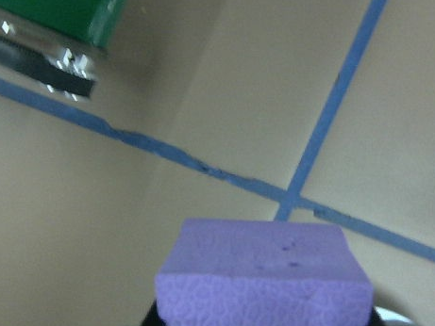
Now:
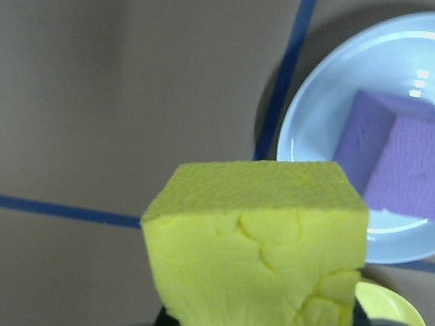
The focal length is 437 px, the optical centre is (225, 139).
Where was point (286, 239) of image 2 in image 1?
moved
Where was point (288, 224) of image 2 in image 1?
moved
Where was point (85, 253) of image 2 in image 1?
out of view
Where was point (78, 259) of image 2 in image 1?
out of view
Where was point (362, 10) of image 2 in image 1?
hidden
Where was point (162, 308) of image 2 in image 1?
on the gripper
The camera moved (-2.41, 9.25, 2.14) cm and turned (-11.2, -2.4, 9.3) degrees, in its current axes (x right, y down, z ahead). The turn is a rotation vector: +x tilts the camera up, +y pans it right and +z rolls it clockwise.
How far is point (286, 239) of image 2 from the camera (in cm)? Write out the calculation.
Match in image 1: it moved, so can't triangulate
Estimated depth ≈ 11.2 cm
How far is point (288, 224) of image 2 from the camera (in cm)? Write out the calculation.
Match in image 1: it moved, so can't triangulate
Estimated depth ≈ 11.1 cm
